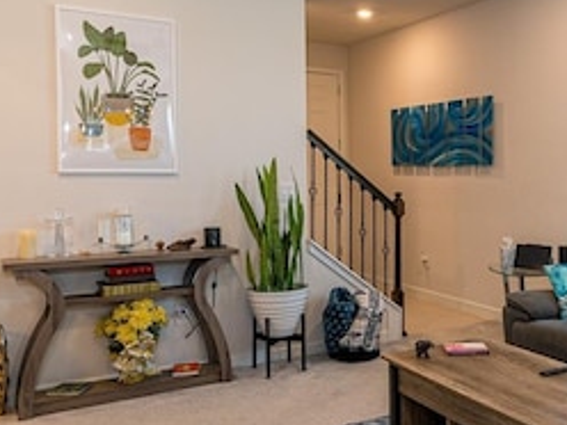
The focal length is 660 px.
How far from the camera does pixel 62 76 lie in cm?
417

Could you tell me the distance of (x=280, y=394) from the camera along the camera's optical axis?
158 inches

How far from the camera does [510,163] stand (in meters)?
5.21

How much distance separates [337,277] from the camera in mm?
4873

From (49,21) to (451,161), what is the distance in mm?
3399

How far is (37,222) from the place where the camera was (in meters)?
4.18

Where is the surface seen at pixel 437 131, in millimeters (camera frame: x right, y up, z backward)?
(1478, 773, -6071)

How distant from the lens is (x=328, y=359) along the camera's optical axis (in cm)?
468

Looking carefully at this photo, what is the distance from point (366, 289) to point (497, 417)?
2.61 metres

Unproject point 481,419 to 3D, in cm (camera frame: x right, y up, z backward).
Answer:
(73, -76, -235)

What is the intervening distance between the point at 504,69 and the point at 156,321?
3.33m

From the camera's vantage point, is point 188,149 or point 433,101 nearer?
point 188,149

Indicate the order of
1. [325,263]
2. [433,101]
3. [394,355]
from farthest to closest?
[433,101]
[325,263]
[394,355]

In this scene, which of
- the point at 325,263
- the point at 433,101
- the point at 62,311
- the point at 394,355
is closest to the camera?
the point at 394,355

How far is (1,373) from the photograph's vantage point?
3984mm

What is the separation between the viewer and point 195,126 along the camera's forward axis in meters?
4.46

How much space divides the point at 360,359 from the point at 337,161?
1617 millimetres

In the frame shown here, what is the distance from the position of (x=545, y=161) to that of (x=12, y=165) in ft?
11.7

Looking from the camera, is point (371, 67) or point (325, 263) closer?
point (325, 263)

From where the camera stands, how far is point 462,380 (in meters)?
2.50

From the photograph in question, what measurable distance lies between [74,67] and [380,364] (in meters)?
2.66

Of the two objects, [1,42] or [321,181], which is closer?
[1,42]

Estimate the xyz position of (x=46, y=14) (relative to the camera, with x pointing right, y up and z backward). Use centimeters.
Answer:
(-129, 114, -414)
